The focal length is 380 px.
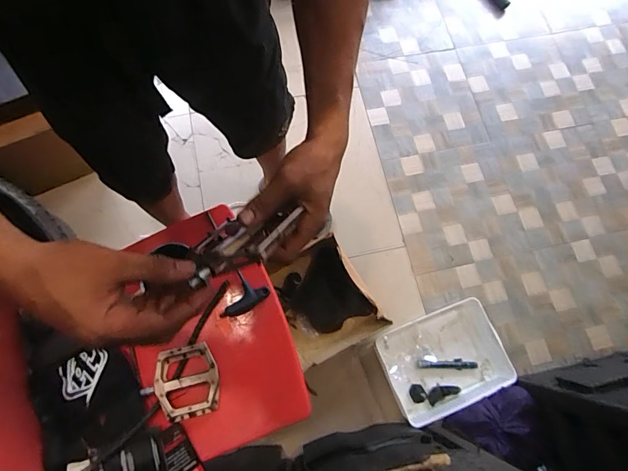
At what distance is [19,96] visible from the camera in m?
1.020

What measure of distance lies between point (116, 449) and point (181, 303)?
46.3 cm

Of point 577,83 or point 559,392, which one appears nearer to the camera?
point 559,392

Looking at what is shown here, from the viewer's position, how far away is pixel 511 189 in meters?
1.317

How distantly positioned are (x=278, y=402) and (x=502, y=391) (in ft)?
2.173

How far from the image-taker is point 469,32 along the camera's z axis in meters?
1.494

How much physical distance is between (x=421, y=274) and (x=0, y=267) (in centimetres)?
109.2

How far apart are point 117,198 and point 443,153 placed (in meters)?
1.090

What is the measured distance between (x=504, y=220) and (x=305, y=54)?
1095mm

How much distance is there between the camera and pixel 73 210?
1148 mm

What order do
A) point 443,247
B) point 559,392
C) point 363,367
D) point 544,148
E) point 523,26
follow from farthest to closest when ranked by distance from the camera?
point 523,26 → point 544,148 → point 443,247 → point 363,367 → point 559,392

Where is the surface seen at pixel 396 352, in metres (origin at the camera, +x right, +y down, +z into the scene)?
(0.242, 0.343, 1.117)

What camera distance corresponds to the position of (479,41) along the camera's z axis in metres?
1.480

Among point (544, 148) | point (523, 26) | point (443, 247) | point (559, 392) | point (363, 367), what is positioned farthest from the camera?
point (523, 26)

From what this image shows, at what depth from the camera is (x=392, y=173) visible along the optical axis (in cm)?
130.1

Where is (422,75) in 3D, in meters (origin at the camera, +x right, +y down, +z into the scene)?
(0.407, -0.601, 1.433)

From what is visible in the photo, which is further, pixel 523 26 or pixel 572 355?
pixel 523 26

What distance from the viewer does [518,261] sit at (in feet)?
4.057

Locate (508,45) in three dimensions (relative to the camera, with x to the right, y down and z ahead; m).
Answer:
(0.763, -0.746, 1.501)

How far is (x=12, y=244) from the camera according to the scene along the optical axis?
0.280 meters

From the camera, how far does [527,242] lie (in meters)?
1.262

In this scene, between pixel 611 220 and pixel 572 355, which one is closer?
pixel 572 355

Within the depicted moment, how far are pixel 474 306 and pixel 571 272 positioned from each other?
376mm
